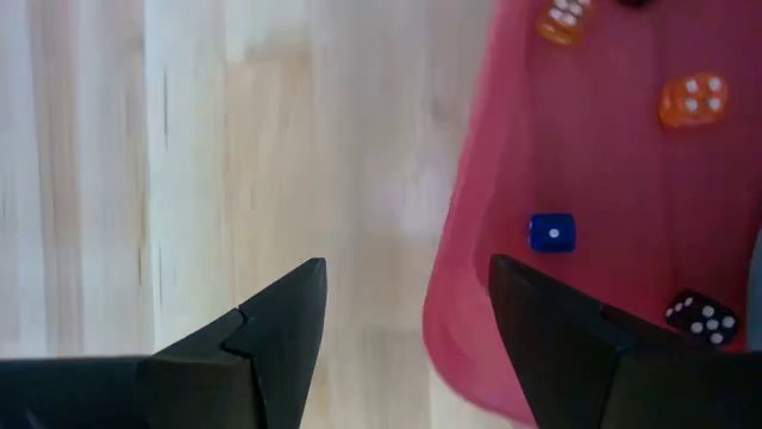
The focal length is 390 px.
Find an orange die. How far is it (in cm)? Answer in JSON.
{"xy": [694, 94], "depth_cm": 13.1}
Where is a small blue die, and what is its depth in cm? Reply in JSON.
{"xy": [551, 227], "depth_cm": 13.9}
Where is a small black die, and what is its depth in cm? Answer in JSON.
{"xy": [699, 316], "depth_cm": 12.7}
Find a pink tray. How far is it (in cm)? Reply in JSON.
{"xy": [573, 153], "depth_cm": 14.1}
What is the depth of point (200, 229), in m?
0.18
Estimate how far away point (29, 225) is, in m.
0.21
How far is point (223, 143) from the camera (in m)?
0.18
